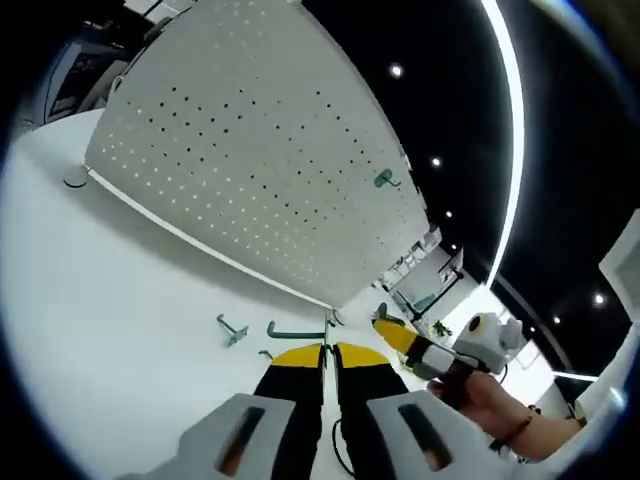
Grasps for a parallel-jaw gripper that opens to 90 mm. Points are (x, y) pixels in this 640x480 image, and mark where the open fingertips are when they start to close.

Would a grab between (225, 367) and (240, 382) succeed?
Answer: No

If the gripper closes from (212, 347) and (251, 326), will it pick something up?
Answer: Yes

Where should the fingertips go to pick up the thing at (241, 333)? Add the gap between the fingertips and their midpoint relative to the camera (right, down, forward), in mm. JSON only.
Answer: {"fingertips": [[230, 329], [239, 347]], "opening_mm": 27, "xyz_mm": [-116, 121, 237]}

